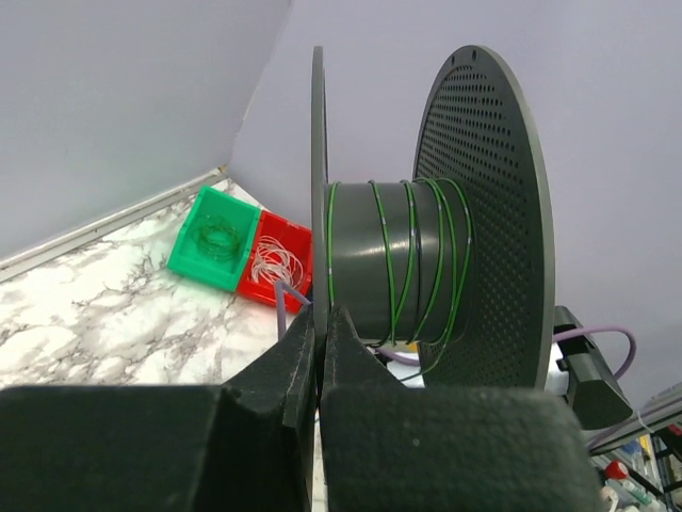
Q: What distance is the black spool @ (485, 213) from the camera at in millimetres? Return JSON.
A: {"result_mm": 156}
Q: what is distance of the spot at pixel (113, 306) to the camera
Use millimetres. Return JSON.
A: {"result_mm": 636}
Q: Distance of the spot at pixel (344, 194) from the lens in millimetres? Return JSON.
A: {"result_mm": 178}
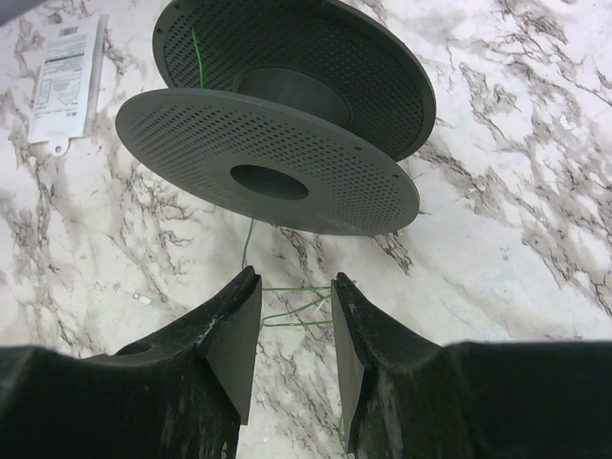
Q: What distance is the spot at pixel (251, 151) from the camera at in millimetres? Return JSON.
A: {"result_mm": 193}
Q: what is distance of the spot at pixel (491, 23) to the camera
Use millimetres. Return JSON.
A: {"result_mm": 382}
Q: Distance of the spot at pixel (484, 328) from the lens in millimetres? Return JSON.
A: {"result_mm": 302}
